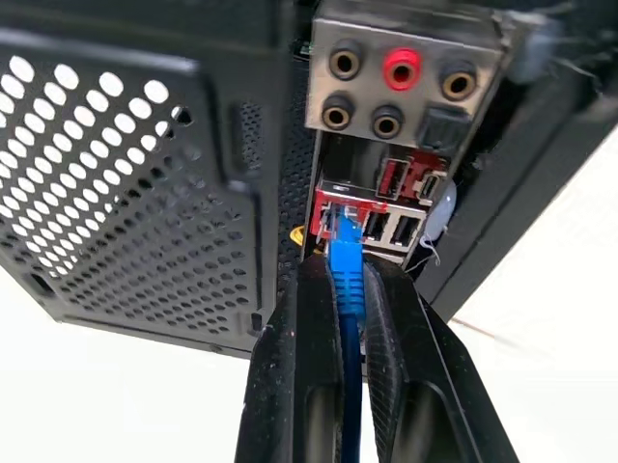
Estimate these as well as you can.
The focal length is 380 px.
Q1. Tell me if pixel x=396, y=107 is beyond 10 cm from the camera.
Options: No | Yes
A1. No

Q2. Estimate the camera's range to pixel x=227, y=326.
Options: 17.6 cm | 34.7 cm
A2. 17.6 cm

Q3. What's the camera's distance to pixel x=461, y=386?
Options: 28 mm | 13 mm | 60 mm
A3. 60 mm

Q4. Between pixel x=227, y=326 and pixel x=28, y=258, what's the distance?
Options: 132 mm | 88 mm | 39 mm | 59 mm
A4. 88 mm

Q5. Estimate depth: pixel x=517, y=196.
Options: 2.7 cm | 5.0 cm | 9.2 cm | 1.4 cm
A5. 9.2 cm

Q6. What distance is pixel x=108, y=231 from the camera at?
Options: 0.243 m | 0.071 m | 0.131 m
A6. 0.131 m

